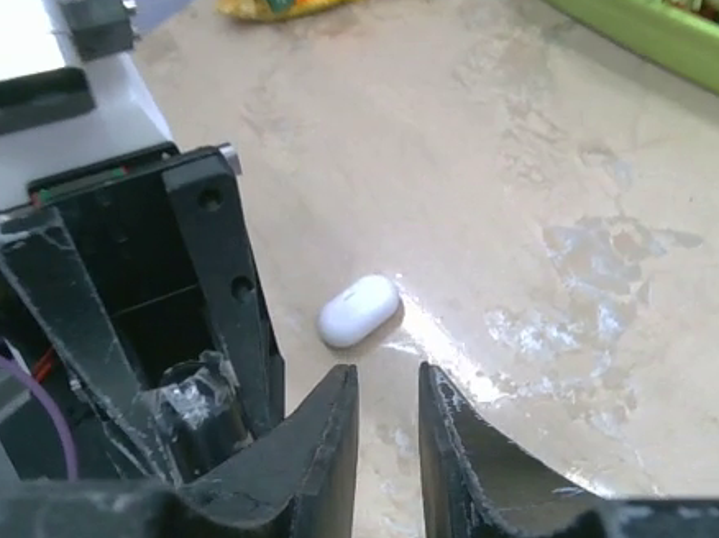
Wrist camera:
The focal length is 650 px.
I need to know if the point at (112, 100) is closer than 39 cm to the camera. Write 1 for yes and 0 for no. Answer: 1
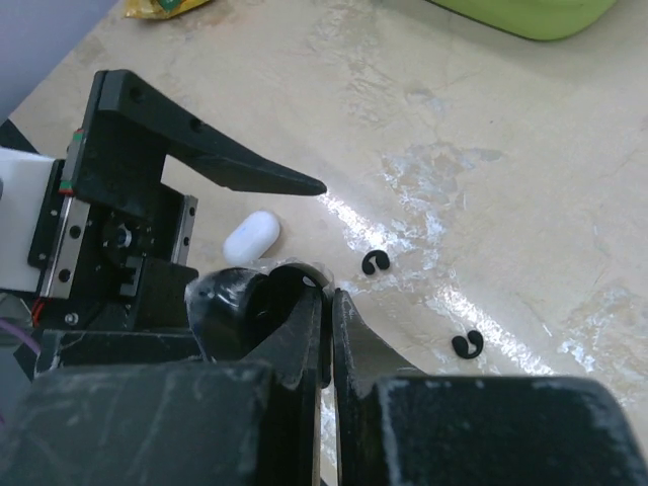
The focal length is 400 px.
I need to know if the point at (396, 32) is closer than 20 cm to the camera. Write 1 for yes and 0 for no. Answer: 0
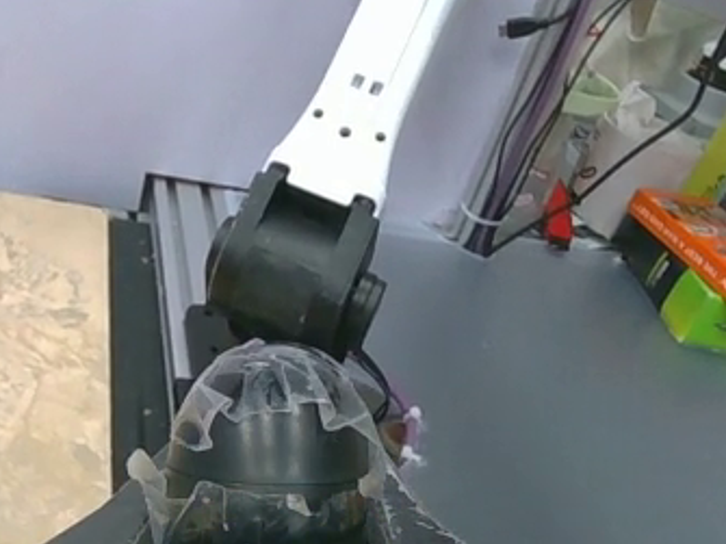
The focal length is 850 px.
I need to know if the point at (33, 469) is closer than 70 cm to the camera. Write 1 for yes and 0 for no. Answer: 1
